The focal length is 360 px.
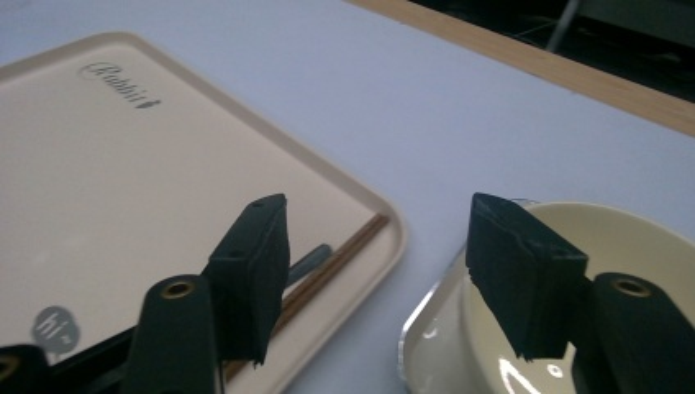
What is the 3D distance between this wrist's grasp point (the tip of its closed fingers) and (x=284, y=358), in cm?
11.3

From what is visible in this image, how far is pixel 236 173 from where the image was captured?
0.853 feet

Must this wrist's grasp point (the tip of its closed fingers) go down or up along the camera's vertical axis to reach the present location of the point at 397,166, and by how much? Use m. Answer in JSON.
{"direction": "up", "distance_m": 0.030}

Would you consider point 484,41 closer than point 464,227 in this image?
No

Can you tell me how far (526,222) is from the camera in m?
0.08

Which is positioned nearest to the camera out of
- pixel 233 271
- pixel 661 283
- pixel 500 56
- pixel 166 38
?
pixel 233 271

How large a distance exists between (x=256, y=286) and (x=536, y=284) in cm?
5.4

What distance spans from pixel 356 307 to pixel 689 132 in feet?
1.22

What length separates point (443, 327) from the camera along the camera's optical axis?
7.75 inches

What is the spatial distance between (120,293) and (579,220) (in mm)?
247

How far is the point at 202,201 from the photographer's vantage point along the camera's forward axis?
0.24m

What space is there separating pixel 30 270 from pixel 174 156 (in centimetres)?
11.1

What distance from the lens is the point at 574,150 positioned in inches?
11.43

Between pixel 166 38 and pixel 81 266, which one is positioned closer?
pixel 81 266

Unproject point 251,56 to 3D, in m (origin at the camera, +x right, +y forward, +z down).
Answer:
(-0.097, 0.361, -0.143)

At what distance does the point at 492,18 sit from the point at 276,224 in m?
2.02

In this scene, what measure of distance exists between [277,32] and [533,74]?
0.29m

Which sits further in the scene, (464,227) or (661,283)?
(464,227)

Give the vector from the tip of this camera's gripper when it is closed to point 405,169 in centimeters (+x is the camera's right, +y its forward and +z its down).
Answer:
(3.6, 15.9, -2.7)

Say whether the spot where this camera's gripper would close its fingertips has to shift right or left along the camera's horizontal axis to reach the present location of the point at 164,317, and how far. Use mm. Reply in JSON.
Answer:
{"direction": "left", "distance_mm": 39}

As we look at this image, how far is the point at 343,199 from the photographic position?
24.8 centimetres

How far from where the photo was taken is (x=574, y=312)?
69 mm

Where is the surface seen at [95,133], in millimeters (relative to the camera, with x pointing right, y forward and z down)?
(-200, 282, -50)

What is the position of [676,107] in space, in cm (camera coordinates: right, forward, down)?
(33.7, 36.3, -9.1)

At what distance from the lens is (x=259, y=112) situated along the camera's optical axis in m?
0.31

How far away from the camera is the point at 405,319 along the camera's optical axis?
201 millimetres

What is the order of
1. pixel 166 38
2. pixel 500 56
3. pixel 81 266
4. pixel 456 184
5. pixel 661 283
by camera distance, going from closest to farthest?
pixel 661 283 → pixel 81 266 → pixel 456 184 → pixel 166 38 → pixel 500 56
